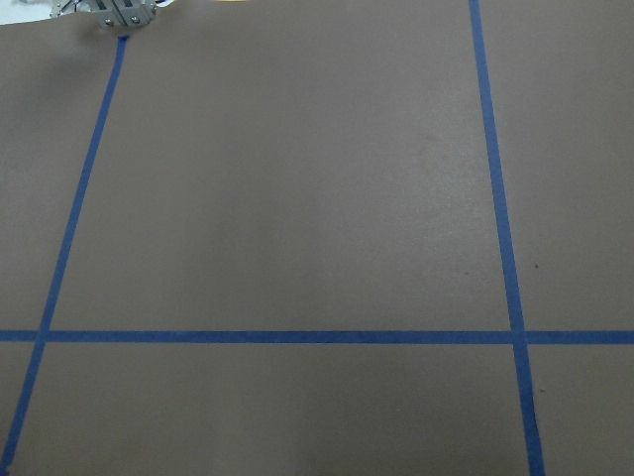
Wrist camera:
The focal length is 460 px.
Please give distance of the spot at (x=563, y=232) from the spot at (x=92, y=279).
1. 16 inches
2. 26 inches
1.
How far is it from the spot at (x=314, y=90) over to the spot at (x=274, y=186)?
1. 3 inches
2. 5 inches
2.
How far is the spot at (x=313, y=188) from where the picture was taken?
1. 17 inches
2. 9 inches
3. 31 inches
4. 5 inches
1.
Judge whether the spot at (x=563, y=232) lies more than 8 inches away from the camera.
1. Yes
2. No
1.
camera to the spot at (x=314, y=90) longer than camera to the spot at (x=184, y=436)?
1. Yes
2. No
1.
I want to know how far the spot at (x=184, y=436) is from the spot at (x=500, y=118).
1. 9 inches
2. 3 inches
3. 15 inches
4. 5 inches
3.
